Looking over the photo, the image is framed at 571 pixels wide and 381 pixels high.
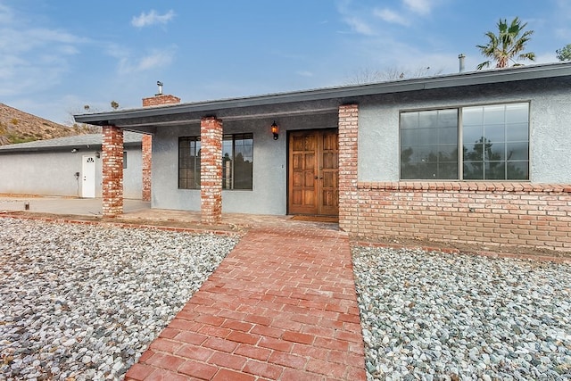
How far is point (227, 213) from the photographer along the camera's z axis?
8016 millimetres

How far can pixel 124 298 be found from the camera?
2.94m

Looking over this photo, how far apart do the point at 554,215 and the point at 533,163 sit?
87 cm

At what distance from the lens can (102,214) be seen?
7.96 metres

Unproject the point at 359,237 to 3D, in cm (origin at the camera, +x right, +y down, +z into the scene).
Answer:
(138, 89, 520)

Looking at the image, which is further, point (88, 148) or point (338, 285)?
point (88, 148)

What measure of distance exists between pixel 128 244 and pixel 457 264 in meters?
5.37

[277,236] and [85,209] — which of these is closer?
[277,236]

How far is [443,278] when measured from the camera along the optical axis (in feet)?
11.3

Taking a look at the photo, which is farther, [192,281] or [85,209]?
[85,209]

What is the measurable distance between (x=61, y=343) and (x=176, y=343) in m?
0.92

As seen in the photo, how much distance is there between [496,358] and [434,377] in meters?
0.58

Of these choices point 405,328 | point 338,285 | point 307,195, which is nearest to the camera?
point 405,328

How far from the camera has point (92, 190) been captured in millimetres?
14688

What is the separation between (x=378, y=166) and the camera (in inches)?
209

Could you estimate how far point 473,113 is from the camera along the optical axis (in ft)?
15.8

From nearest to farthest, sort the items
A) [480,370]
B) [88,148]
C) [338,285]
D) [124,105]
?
1. [480,370]
2. [338,285]
3. [88,148]
4. [124,105]

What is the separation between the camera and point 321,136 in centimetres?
736

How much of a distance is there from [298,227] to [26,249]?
483cm

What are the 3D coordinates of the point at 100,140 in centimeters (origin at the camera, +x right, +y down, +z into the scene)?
(-1024, -276, 1534)

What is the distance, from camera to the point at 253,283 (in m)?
3.29

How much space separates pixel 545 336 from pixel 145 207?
1026 centimetres

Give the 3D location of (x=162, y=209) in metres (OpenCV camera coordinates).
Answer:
(-3.93, 0.60, 8.88)
